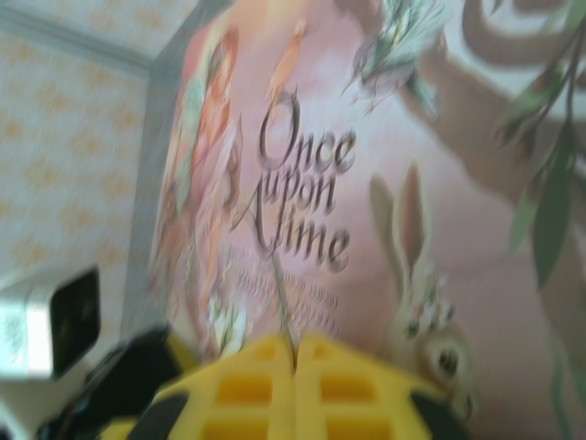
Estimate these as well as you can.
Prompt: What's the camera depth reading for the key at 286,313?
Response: 11.8 cm

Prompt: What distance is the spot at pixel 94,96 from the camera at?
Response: 70.3 cm

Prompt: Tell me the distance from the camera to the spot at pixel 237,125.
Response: 16.2 cm

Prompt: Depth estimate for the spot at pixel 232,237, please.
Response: 15.7 cm

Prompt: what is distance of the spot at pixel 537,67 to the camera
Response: 6.4 cm

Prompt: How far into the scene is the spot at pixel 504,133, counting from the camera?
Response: 6.8 cm

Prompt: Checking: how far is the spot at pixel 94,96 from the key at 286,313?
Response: 75.6 cm

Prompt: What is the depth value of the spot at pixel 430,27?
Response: 8.5 cm

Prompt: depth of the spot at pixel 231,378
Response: 7.1 cm

